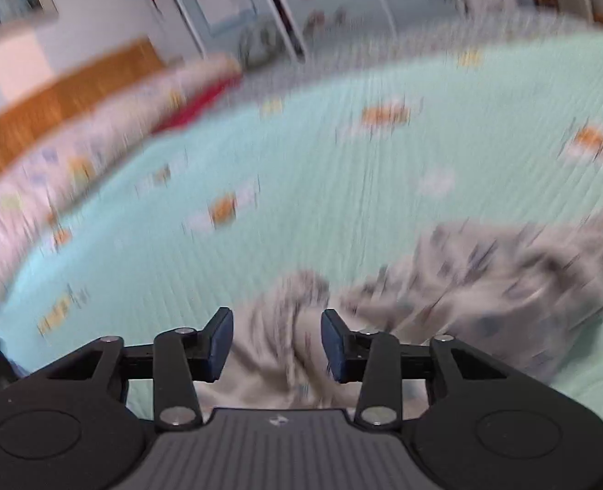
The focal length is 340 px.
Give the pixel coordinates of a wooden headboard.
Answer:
(27, 119)

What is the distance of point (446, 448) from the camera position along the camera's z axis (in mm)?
48

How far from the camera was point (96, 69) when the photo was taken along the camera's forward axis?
141.4 centimetres

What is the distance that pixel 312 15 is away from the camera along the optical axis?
6.812 feet

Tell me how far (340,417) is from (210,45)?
287.1 cm

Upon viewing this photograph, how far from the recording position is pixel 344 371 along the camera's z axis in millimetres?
93

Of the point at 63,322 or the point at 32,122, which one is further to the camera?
the point at 32,122

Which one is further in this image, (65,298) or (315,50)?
(315,50)

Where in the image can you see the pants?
[486,293]

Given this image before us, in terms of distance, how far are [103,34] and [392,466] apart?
242.7cm

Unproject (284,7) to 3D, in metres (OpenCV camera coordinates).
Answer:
(-0.099, -1.724, 2.064)

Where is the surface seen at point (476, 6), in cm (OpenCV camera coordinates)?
(130.5, -171.1, 180.2)

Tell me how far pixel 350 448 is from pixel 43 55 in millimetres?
2053

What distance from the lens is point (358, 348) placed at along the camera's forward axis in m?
0.096

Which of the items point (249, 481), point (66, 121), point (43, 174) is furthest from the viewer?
point (66, 121)

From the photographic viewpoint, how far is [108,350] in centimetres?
7.7

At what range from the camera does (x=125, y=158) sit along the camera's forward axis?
115.3 cm

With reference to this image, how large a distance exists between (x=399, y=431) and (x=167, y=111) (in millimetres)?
1566

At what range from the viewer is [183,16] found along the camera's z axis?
7.144 ft

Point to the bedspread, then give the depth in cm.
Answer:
(279,174), 58.9 cm
